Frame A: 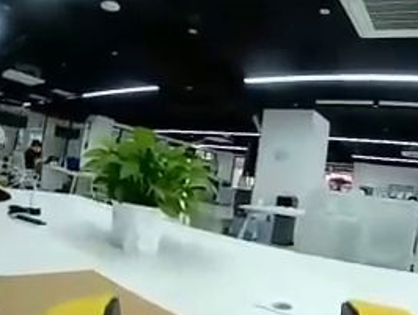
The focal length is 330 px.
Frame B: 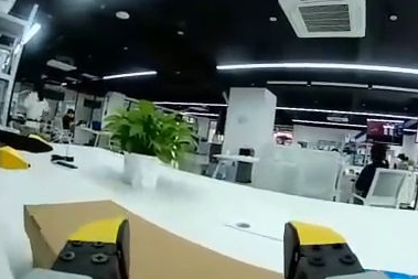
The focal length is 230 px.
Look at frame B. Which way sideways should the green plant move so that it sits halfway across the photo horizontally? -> Right.
